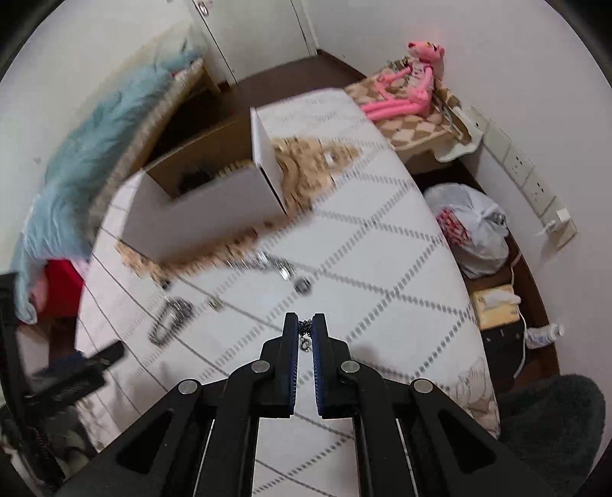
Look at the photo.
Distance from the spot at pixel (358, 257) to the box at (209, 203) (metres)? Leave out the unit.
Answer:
0.139
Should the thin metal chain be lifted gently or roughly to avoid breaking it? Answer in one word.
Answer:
Gently
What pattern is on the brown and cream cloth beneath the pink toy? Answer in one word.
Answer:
Checkered
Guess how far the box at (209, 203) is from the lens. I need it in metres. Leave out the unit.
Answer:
0.195
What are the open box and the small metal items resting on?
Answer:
They are resting on a table with a white patterned cover.
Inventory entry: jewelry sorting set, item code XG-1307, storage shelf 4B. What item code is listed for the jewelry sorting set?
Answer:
The item code listed is XG-1307.
